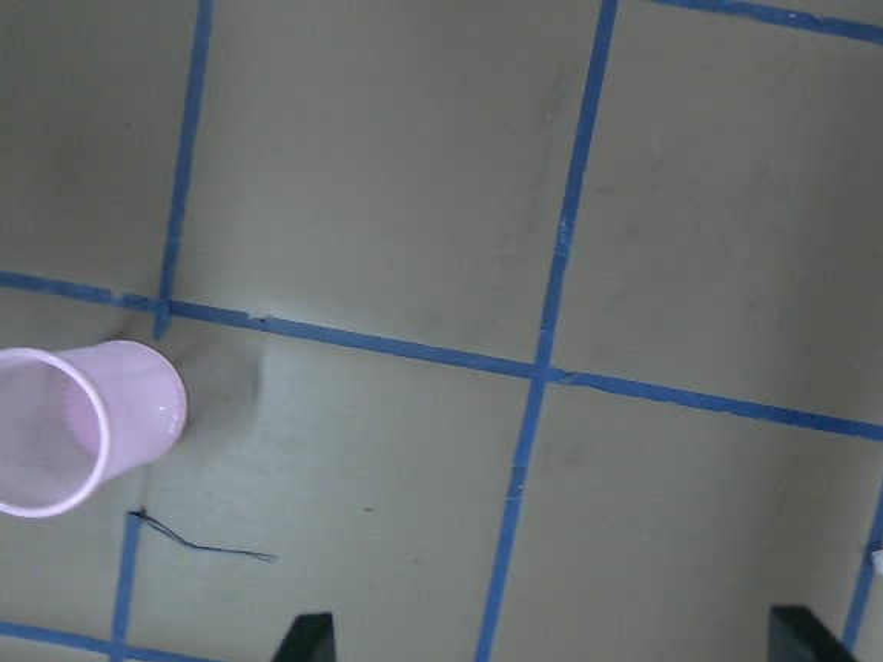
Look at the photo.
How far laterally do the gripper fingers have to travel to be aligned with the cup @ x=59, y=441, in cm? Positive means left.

+28.4

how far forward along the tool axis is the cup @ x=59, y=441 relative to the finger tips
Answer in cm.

28.2

